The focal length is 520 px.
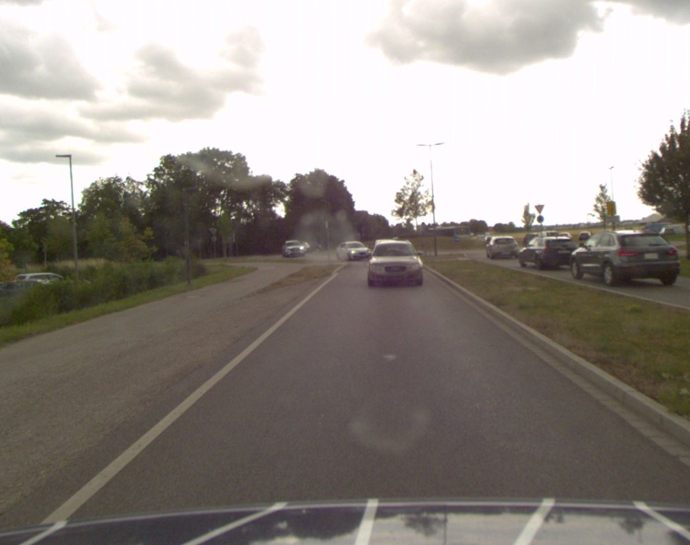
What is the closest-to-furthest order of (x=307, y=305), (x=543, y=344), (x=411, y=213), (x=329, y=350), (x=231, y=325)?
(x=543, y=344), (x=329, y=350), (x=231, y=325), (x=307, y=305), (x=411, y=213)

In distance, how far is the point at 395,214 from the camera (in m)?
59.5

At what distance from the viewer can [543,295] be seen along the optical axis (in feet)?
41.7

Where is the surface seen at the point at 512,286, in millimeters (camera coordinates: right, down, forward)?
(4968, 399, 15141)

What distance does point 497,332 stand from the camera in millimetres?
8627

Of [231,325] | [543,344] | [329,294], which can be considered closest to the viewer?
[543,344]

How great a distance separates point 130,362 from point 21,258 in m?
52.2

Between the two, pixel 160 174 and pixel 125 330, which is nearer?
pixel 125 330

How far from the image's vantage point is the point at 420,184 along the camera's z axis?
5913 centimetres

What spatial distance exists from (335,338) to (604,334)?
4225 mm

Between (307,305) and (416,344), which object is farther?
(307,305)

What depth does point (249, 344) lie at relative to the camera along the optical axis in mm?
8638

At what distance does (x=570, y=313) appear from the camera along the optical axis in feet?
32.3

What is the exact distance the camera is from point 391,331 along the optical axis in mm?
9046

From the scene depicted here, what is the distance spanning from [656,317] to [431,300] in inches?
212

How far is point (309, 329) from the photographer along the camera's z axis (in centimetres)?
971

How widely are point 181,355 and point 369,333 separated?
3067 mm

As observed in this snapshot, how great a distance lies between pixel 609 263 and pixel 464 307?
5.54 metres

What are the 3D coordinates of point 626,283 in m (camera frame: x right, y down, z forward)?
(7.69, 0.30, 13.78)

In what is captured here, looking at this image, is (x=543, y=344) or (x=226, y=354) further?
(x=226, y=354)

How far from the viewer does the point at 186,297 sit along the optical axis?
61.7 feet

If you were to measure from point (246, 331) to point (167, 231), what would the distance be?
235 ft

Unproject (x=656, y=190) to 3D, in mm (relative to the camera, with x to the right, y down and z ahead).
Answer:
(14591, -3813, 23317)
